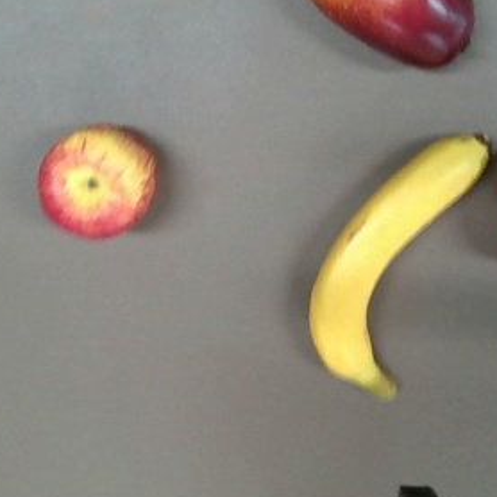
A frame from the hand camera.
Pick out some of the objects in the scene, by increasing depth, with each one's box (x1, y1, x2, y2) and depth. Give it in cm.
red yellow apple: [38, 123, 157, 240]; 42.3 cm
yellow banana: [309, 134, 490, 400]; 43.4 cm

